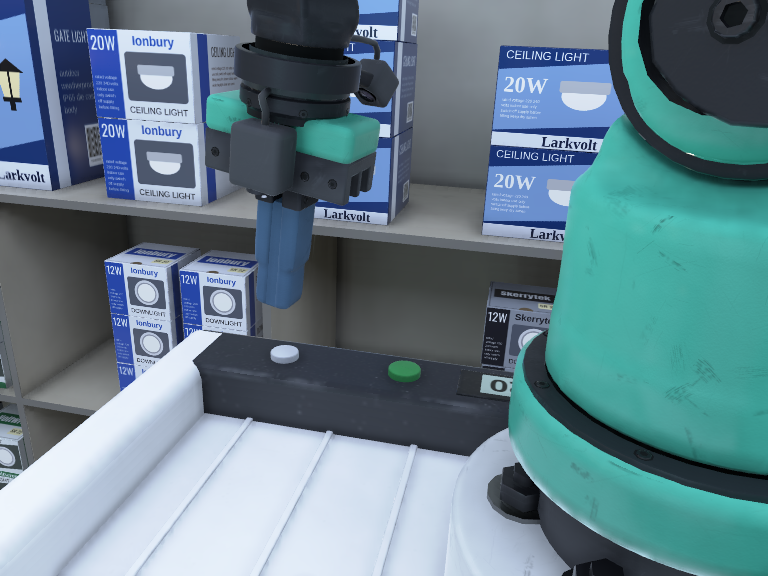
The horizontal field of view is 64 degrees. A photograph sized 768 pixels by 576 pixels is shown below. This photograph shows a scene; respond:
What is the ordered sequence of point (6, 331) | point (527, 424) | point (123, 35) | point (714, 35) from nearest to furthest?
point (714, 35) < point (527, 424) < point (123, 35) < point (6, 331)

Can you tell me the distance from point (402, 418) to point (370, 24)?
0.930 meters

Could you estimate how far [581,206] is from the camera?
16.8 centimetres

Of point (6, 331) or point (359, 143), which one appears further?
point (6, 331)

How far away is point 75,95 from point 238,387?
131.2cm

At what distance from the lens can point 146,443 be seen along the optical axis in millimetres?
294

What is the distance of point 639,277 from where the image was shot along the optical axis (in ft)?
0.493

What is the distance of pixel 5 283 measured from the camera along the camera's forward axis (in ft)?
4.630

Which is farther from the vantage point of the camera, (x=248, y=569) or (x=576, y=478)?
(x=248, y=569)

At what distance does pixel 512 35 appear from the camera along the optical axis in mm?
1442

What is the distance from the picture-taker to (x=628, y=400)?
0.520 ft

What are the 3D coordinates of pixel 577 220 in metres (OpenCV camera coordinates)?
(0.054, -0.019, 0.170)

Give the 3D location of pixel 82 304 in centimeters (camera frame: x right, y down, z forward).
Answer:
(-82.5, 4.5, 168.1)

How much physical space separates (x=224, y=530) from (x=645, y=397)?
19.1 cm

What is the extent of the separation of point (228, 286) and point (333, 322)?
51.5 centimetres

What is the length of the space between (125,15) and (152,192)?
64.6 cm

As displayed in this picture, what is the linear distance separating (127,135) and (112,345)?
75.7 cm

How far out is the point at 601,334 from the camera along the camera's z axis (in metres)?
0.163

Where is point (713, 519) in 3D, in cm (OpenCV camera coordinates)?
(7.8, 5.5, 14.5)

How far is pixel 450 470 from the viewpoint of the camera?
1.020 ft

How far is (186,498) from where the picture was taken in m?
0.281

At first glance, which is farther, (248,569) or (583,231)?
(248,569)

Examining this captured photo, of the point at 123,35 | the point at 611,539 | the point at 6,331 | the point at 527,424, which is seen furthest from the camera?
the point at 6,331
